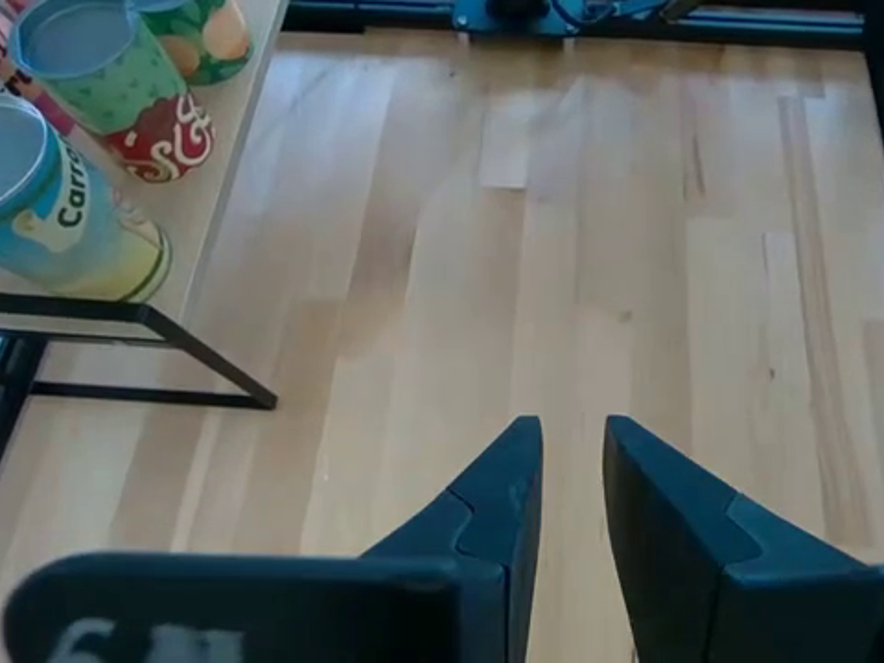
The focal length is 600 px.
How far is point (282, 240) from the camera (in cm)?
52.1
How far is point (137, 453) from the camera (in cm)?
45.2
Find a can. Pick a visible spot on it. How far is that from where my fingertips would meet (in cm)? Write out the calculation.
Where the fingertips would meet: pixel (569, 442), depth ≈ 11.0 cm
Can: pixel (19, 199), depth ≈ 25.1 cm
Ahead = object depth - fingertip depth = 25.1 - 11.0 = 14.1 cm
Right of the fingertips ≈ -22.1 cm
Down from the fingertips ≈ -7.8 cm
Total distance = √(ahead² + right² + down²) = √(14.1² + (-22.1)² + (-7.8)²) = 27.4 cm
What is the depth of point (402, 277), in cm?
50.7
